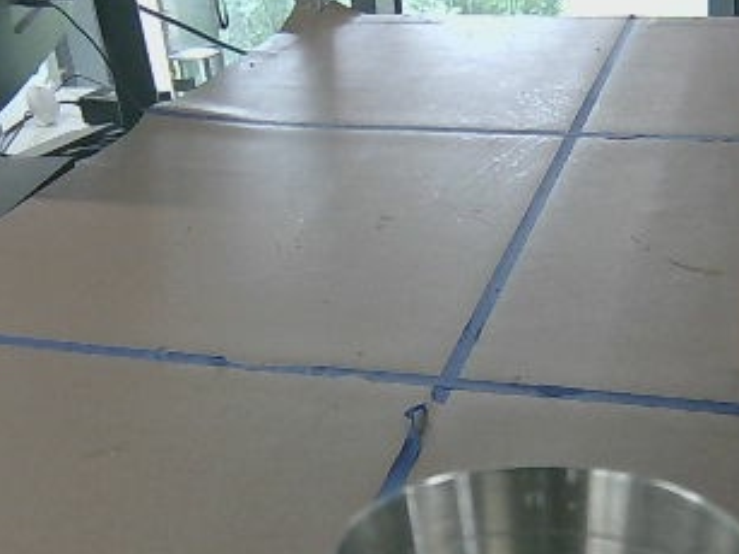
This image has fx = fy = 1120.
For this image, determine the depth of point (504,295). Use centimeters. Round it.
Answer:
69
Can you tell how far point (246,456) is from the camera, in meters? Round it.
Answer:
0.56
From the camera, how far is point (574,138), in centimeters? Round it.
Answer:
93
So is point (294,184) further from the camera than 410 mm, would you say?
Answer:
Yes
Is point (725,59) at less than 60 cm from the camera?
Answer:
No
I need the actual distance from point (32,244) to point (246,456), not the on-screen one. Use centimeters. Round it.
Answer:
34
